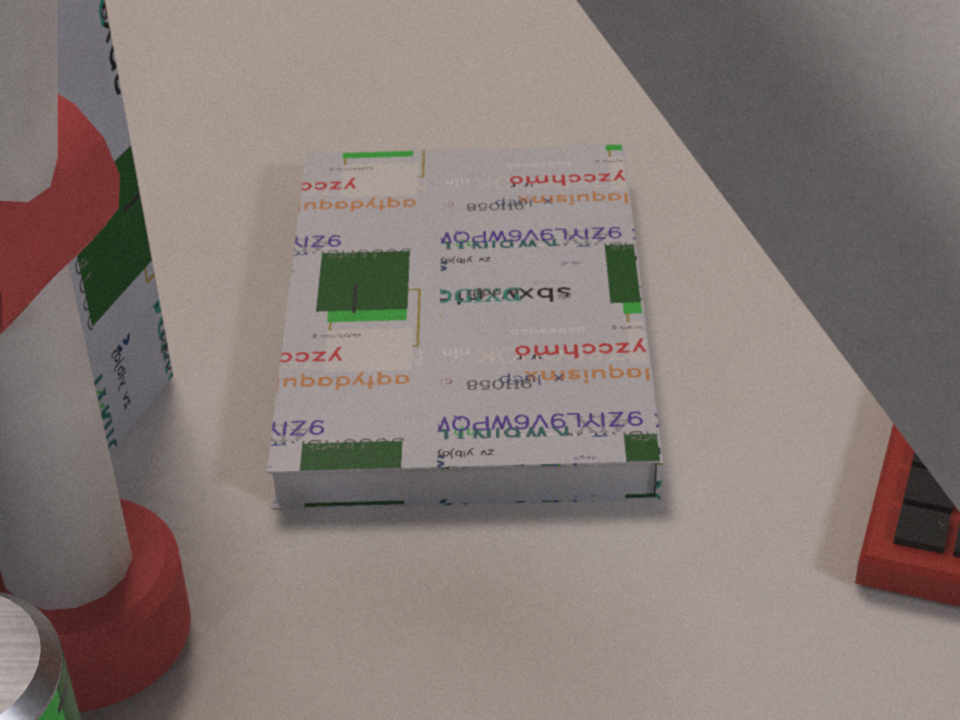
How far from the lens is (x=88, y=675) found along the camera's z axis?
21.63 inches

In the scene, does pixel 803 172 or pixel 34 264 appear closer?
pixel 803 172

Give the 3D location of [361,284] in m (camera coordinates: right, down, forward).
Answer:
(-0.046, -0.029, 0.698)

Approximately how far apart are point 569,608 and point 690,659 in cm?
4.4

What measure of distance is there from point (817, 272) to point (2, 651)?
0.267 metres

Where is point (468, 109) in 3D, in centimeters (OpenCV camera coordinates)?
(-0.5, -11.4, 82.8)

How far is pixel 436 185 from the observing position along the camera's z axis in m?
0.749

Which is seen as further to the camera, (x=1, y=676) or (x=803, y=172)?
(x=1, y=676)

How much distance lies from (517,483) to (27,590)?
0.560 ft

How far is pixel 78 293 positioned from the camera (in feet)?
2.002

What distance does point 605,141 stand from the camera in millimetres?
803

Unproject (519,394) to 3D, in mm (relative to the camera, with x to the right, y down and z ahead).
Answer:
(14, 12, 645)

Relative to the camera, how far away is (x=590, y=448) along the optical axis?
2.042 ft

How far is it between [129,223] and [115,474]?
90 mm

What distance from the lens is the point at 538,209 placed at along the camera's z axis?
2.405ft

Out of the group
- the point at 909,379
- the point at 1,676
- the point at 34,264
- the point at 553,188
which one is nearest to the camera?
the point at 909,379

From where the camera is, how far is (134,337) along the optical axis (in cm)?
65.2

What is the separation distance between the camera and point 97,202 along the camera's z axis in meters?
0.485

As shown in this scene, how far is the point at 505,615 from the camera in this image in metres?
0.589

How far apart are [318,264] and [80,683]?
21.6 centimetres

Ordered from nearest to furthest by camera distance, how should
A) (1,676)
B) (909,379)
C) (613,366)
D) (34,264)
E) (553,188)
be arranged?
(909,379), (1,676), (34,264), (613,366), (553,188)

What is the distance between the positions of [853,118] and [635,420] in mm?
449
